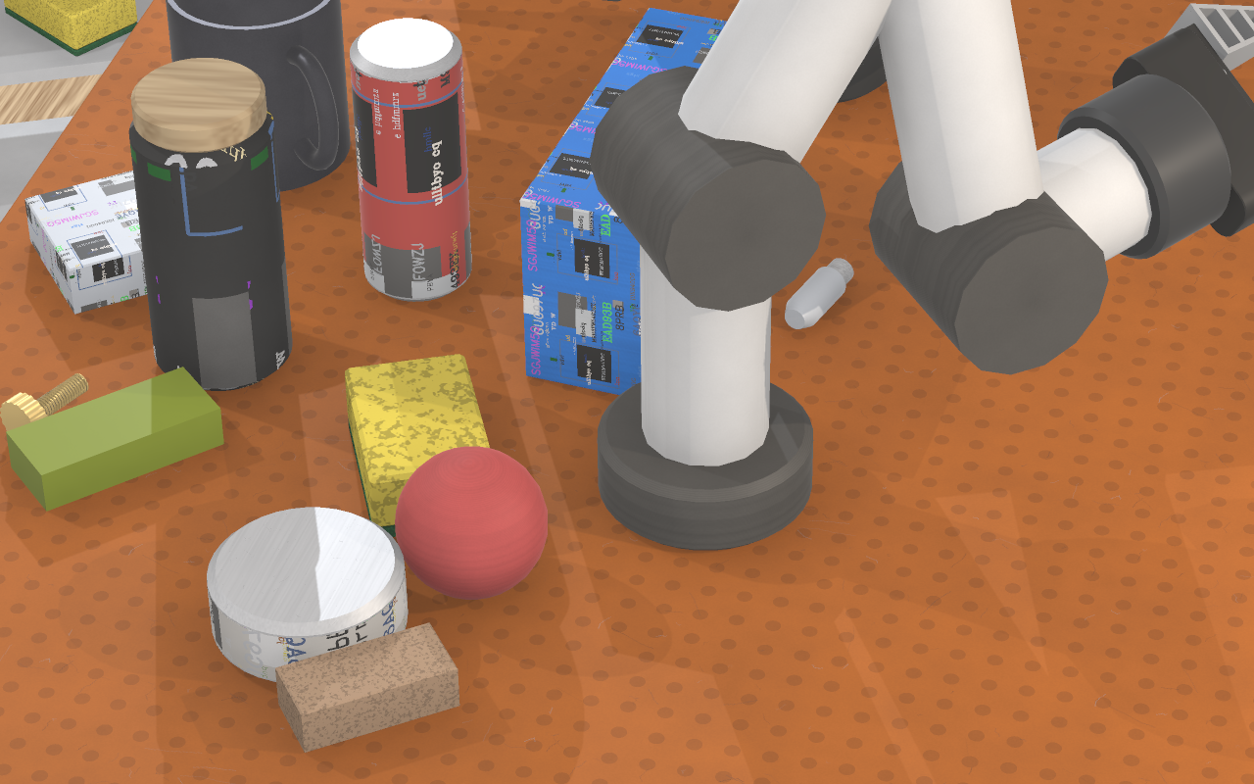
Operator: Given 0.86 m, is the spot at pixel column 522, row 295 nearer the camera than that?
Robot: no
Operator: Say the depth of the spot at pixel column 481, row 561. (in meters)
Robot: 1.49 m
Operator: How far is the spot at pixel column 867, row 66 from where the picture was taken? (in meters)
Robot: 1.84 m
Operator: Length of the straight line joining the sponge at pixel column 408, row 423 and the can at pixel column 304, row 588? (in meters)
Robot: 0.12 m
Operator: depth from camera for the ball at pixel column 471, row 522
(in meters)
Robot: 1.49 m
Operator: Tell me how far into the scene the jar at pixel column 211, row 222 sits, measured from the camera. (in meters)
Robot: 1.59 m
Operator: What is the Euclidean distance between the ball at pixel column 471, row 522 and the spot at pixel column 867, row 66? (in meters)
Robot: 0.46 m
